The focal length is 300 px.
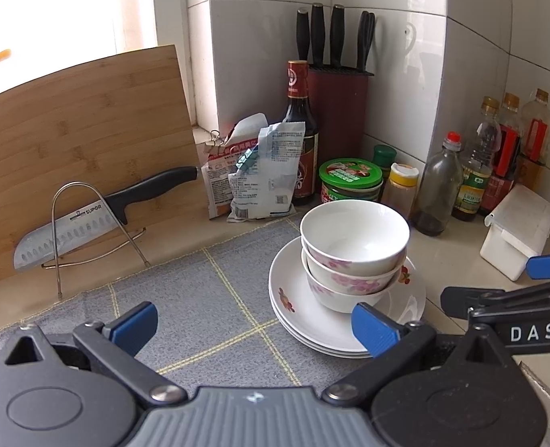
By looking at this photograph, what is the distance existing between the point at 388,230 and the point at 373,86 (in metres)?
0.314

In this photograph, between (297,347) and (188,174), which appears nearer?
(297,347)

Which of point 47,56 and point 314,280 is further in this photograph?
point 47,56

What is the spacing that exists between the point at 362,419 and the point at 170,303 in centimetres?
33.8

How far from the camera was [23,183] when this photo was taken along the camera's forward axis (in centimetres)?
28.7

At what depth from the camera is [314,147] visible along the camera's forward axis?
0.465 metres

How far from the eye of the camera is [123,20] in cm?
42.2

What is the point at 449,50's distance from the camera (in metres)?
0.339

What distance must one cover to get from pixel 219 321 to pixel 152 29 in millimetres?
495

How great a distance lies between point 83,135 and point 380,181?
1.407 feet

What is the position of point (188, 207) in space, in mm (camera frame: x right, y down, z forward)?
(-123, -23, 415)

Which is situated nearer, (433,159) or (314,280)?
(314,280)

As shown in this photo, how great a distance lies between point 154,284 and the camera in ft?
1.206

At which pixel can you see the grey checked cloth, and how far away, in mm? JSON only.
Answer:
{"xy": [194, 305], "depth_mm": 344}

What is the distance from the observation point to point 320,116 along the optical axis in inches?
18.28

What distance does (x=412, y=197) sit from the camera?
44.8 cm

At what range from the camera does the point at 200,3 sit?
386mm

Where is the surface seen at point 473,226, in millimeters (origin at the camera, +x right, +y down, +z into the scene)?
(383, 2, 484)
